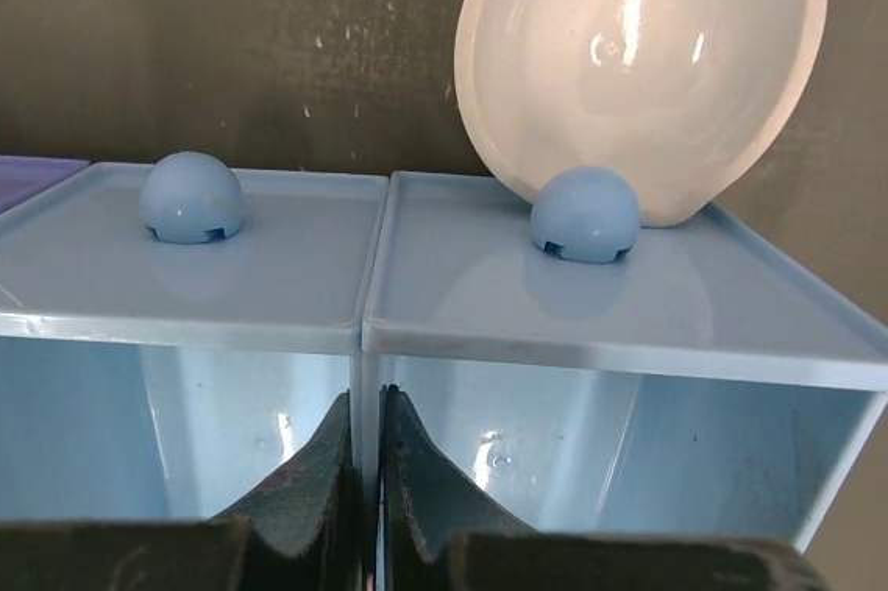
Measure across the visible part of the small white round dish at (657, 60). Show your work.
Physical size ~ 6.4 cm
Opposite edges: (456, 84), (806, 84)
Size in the image = 806 - 456 = 350 px
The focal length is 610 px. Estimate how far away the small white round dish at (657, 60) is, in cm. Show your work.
Distance = focal length * physical size / size in the image = 610 * 6.4 / 350 = 11.2 cm
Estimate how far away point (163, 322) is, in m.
0.087
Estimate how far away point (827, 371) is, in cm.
8.4
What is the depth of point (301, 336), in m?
0.087
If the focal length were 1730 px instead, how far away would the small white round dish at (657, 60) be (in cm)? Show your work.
Distance = focal length * physical size / size in the image = 1730 * 6.4 / 350 = 31.6 cm
